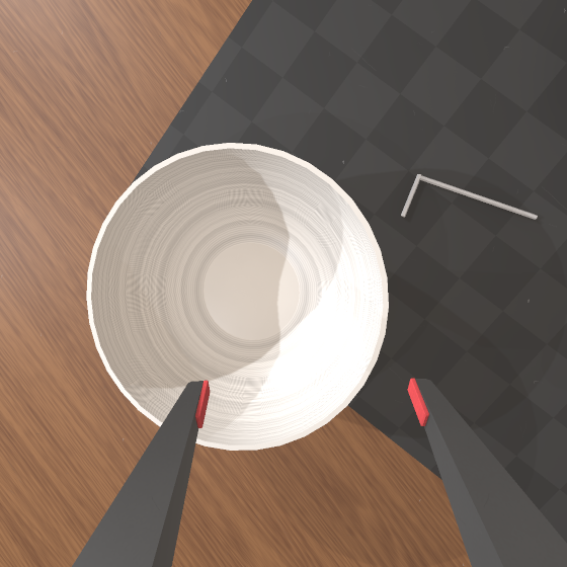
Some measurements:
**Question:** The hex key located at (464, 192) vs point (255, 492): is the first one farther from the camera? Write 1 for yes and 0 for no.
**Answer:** 0

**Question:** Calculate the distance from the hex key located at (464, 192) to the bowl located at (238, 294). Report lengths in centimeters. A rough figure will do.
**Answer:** 17

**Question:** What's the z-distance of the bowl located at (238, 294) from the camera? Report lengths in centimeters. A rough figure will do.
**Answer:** 26

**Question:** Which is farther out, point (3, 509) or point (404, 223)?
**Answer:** point (3, 509)

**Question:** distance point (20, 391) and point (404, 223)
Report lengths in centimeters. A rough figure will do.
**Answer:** 33

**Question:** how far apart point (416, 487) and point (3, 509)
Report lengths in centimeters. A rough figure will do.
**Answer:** 34

